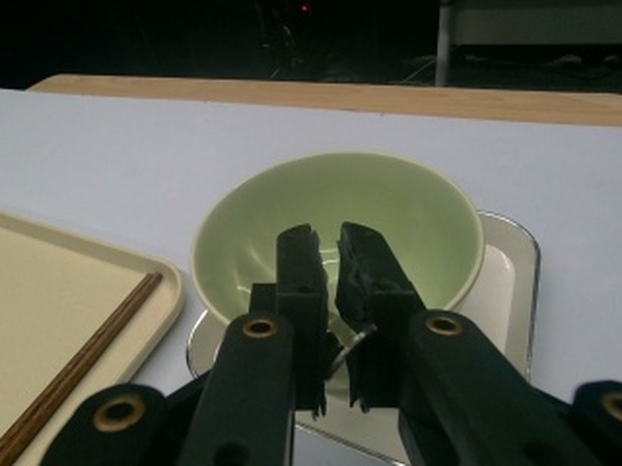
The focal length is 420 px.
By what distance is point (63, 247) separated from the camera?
0.30 meters

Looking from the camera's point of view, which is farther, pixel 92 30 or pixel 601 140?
pixel 92 30

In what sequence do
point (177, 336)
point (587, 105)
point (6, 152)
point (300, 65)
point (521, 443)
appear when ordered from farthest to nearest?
point (300, 65) > point (6, 152) > point (587, 105) > point (177, 336) > point (521, 443)

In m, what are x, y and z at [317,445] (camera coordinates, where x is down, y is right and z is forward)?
(0.092, 0.003, 0.182)

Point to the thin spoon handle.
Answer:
(346, 348)

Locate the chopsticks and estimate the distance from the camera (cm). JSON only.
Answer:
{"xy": [86, 366], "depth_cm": 21.8}

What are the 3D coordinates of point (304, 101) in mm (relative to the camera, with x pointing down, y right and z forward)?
(-146, -8, 471)

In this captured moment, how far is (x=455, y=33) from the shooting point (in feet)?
5.01

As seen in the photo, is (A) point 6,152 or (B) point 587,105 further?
(A) point 6,152

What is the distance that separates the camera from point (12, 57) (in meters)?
1.11

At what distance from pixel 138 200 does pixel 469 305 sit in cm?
25.8

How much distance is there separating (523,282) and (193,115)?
1.154 ft

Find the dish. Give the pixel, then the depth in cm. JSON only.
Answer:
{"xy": [510, 282], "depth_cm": 23.1}

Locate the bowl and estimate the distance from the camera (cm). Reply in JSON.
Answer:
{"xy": [403, 208], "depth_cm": 21.9}

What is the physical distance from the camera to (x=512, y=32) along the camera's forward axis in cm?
147.7

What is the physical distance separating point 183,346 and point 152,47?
1522 mm

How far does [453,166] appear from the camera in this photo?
0.32 meters

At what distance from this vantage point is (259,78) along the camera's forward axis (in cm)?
168.4

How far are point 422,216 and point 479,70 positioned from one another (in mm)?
1929

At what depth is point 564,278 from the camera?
0.758 feet

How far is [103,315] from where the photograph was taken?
24.7cm
